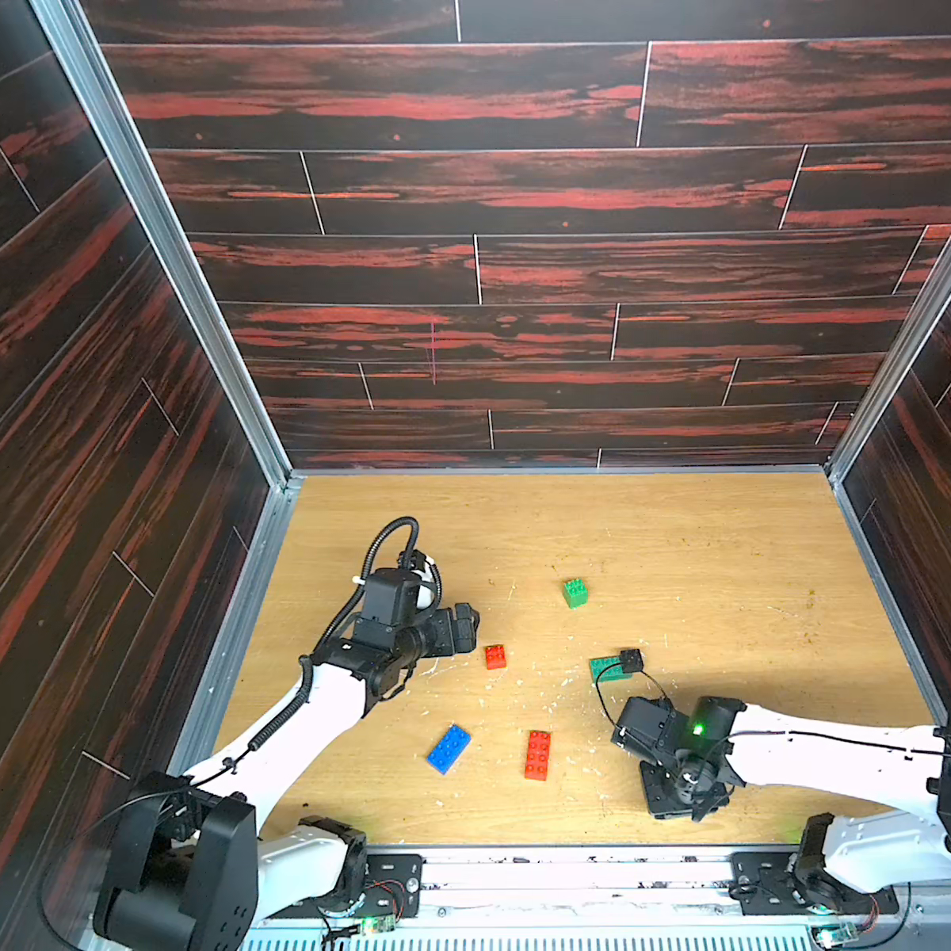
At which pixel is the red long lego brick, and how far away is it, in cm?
(537, 746), 85.6 cm
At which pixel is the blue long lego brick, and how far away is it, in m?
(452, 745), 0.848 m
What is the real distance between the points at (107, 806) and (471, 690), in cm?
49.9
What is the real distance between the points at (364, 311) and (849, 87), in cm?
74.1
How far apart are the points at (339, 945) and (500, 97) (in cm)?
109.2
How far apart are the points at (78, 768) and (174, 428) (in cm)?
49.0
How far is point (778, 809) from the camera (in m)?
0.812
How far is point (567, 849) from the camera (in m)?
0.789
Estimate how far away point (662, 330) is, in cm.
98.2
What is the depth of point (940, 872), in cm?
52.3
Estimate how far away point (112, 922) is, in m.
0.414
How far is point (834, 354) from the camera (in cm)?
104.1
